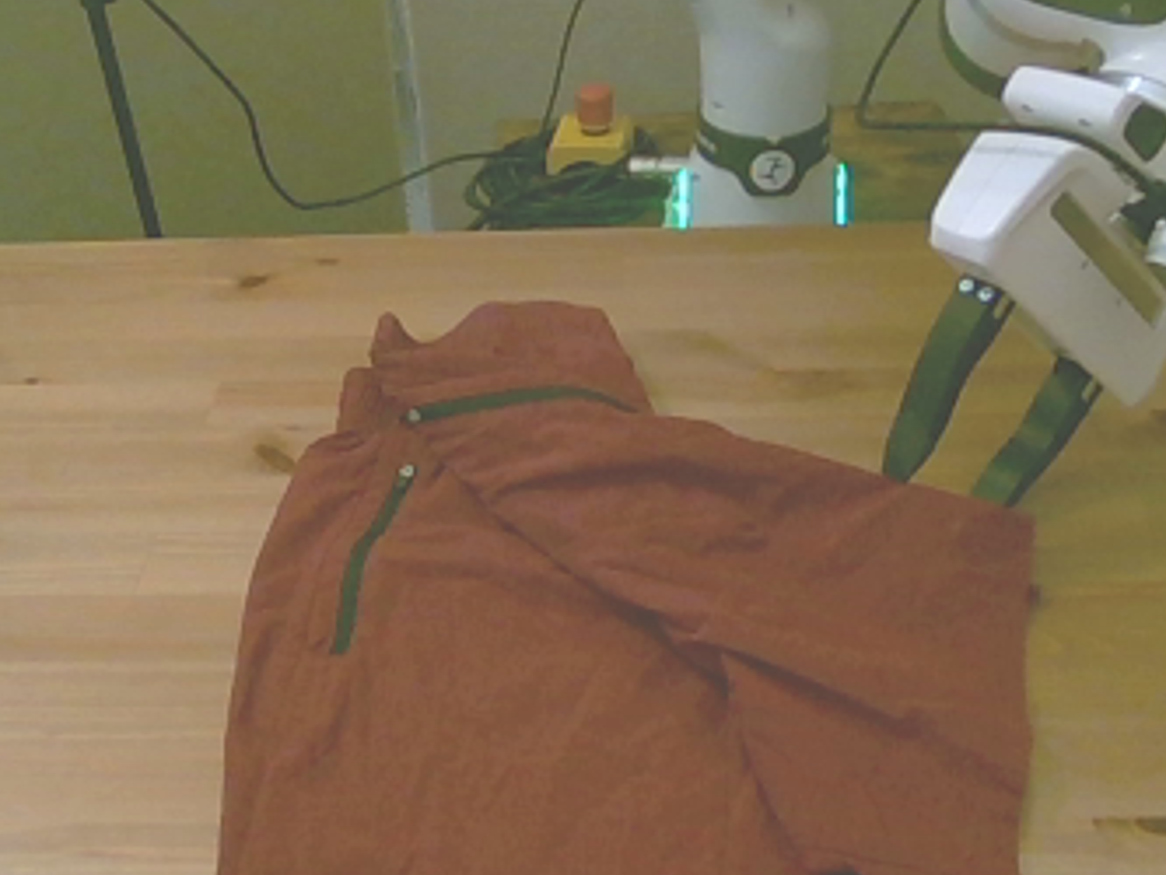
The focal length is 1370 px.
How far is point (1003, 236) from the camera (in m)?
0.607
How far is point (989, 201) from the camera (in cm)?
61.1
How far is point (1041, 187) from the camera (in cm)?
60.5
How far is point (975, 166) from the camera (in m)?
0.626
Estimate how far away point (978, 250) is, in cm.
61.0
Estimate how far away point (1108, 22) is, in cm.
65.4
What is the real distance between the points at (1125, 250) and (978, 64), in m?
0.152
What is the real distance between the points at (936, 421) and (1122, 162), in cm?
14.6
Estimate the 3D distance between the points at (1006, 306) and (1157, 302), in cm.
12.0
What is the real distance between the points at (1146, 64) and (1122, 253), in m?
0.091
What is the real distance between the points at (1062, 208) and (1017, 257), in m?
0.036
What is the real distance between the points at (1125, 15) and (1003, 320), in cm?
15.6
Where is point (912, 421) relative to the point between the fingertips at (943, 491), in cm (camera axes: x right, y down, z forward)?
-2.4, -3.7, -3.1
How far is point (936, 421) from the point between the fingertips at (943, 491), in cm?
5.8
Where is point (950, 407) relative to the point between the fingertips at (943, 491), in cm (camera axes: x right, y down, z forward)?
-0.8, -4.4, -4.0
